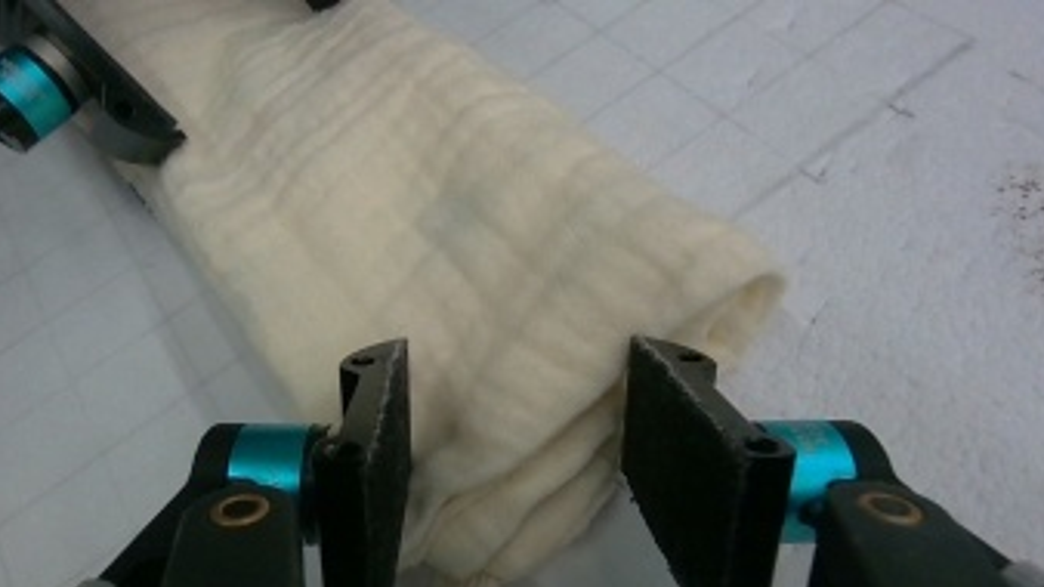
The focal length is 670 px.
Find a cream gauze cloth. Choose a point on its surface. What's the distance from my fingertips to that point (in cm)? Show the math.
Where the fingertips would meet: pixel (503, 409), depth ≈ 11.2 cm
Cream gauze cloth: pixel (390, 199), depth ≈ 13.0 cm
Forward = object depth - fingertip depth = 13.0 - 11.2 = 1.8 cm
Right of the fingertips ≈ -2.0 cm
Down from the fingertips ≈ -3.9 cm
Total distance = √(forward² + right² + down²) = √(1.8² + (-2.0)² + (-3.9)²) = 4.7 cm
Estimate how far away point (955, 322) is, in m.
0.11
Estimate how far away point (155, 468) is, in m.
0.13
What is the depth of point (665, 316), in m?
0.10
